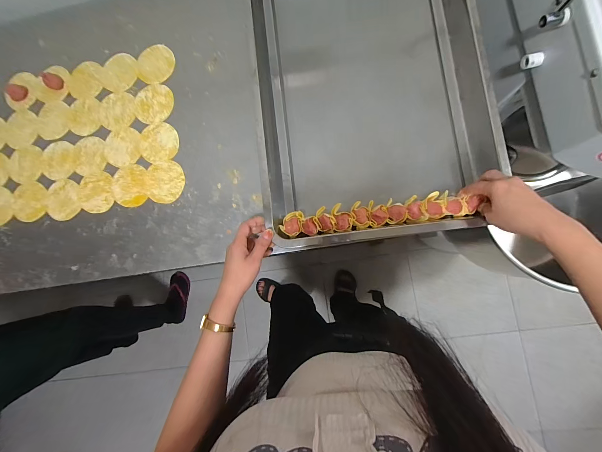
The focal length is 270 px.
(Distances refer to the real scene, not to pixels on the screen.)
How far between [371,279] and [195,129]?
988 millimetres

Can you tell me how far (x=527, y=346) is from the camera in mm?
1096

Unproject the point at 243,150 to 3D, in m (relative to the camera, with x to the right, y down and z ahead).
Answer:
(-0.111, -0.145, 0.518)

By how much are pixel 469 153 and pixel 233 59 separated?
18.68 inches

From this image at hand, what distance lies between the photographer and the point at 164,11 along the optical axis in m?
0.56

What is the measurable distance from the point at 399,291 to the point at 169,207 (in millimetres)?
1043

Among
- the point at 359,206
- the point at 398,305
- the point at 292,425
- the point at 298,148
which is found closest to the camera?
the point at 292,425

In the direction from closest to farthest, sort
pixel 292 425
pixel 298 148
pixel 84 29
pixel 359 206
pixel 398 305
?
pixel 292 425
pixel 359 206
pixel 298 148
pixel 84 29
pixel 398 305

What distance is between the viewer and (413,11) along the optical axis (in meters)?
0.51

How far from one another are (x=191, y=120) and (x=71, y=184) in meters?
0.27

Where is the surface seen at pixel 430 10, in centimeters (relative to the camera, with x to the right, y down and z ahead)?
(23.9, -39.9, 49.7)

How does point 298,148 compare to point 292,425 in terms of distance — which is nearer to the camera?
point 292,425

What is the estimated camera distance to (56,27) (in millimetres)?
557

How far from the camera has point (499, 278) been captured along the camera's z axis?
114.0 centimetres

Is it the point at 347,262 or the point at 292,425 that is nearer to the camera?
the point at 292,425

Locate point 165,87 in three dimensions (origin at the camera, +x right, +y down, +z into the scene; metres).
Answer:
(-0.272, -0.277, 0.539)

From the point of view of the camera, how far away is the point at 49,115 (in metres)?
0.54

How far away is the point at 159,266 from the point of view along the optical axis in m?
0.50

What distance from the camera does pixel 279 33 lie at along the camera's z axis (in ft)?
1.71

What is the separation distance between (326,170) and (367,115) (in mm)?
129

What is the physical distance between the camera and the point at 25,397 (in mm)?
1305

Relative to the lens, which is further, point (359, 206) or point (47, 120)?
point (47, 120)

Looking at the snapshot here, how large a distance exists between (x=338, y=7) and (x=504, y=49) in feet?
1.19
